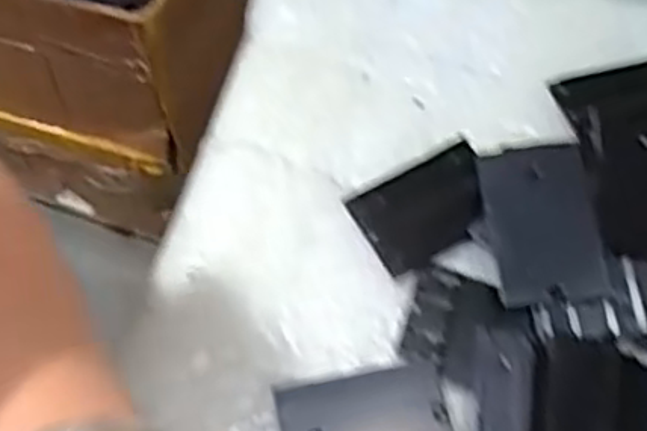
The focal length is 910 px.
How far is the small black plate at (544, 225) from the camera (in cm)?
31.9
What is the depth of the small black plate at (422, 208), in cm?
33.8
